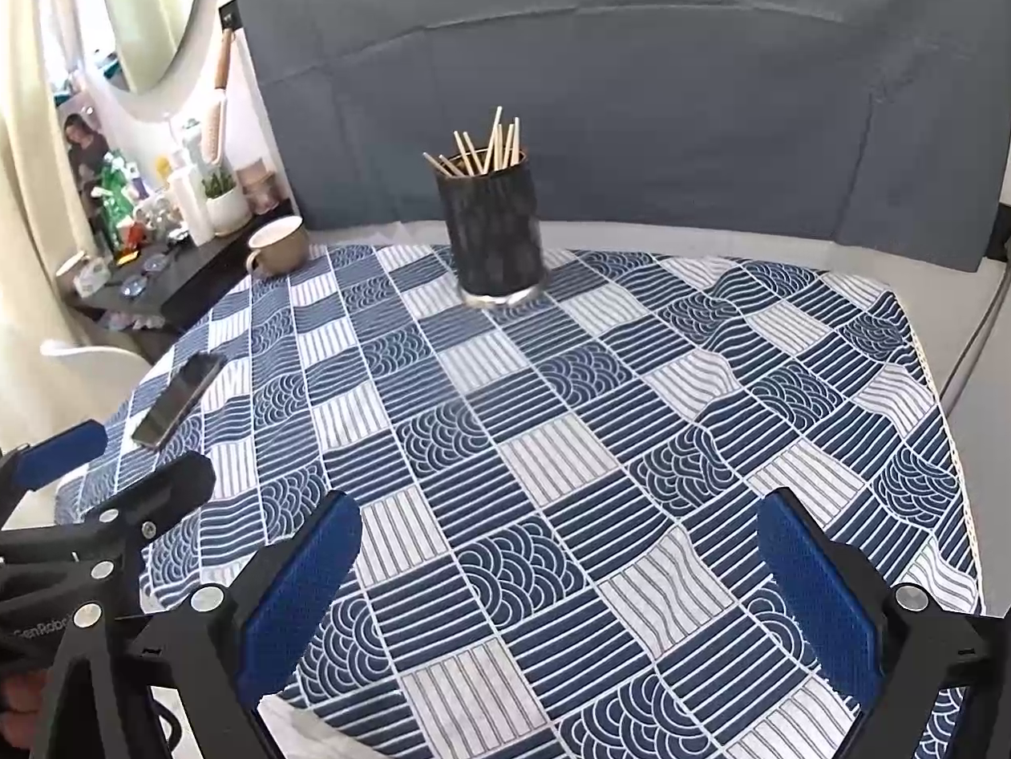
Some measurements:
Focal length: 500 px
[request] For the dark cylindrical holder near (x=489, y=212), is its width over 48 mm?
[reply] yes
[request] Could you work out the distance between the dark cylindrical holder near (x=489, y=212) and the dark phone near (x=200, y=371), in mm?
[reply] around 436 mm
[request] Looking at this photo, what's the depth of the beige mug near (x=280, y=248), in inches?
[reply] around 26.7 in
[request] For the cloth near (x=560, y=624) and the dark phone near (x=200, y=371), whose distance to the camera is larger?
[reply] the dark phone
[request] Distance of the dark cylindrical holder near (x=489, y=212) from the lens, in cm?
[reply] around 49.8 cm
